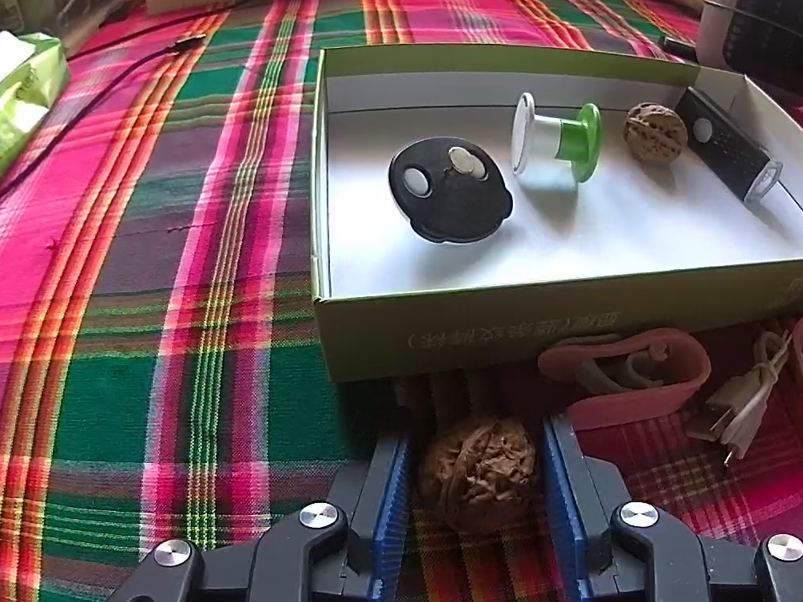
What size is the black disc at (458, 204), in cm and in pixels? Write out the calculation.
Physical size ≈ 3.9 cm
Opposite edges: (420, 140), (480, 239)
Apparent size = √((480 - 420)² + (239 - 140)²) = 116 px
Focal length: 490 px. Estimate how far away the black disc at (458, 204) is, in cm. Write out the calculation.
Distance = focal length × physical size / apparent size = 490 × 3.9 / 116 = 16.5 cm
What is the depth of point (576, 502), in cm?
8.1
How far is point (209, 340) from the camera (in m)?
0.135
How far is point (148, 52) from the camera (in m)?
0.261
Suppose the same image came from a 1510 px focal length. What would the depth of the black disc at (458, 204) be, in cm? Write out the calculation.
Distance = focal length × physical size / apparent size = 1510 × 3.9 / 116 = 50.8 cm
